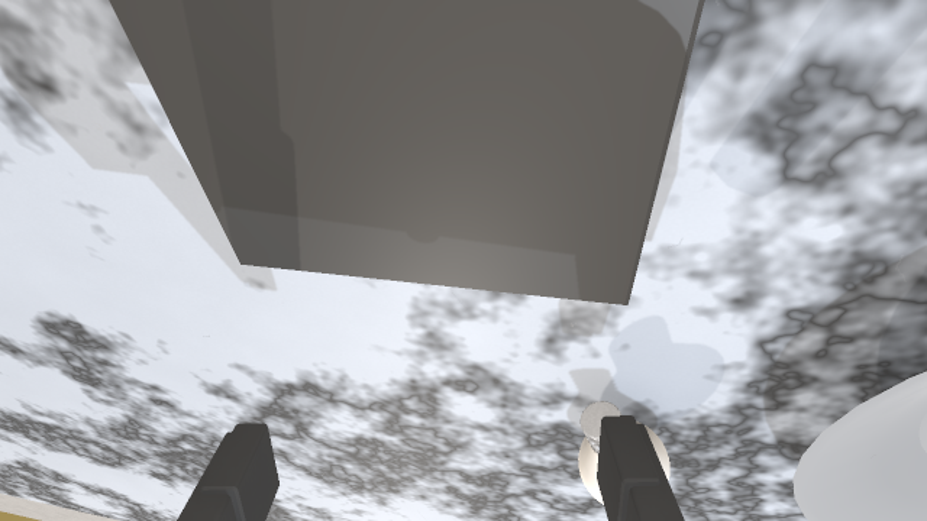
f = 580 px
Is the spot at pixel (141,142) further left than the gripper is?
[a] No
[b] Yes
b
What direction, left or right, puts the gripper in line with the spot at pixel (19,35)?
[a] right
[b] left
b
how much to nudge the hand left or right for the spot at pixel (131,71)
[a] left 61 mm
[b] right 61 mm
a
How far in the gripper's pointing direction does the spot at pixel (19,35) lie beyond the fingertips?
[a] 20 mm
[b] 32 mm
a
